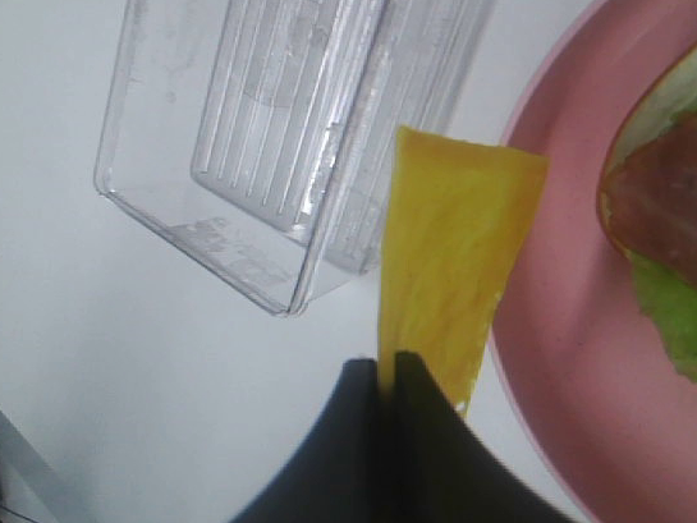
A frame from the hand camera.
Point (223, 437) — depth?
about 35.0 cm
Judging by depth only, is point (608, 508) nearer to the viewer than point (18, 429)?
yes
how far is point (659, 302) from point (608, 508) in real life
about 7.0 cm
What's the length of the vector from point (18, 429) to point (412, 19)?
about 41.2 cm
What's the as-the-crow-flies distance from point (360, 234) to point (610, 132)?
about 11.3 cm
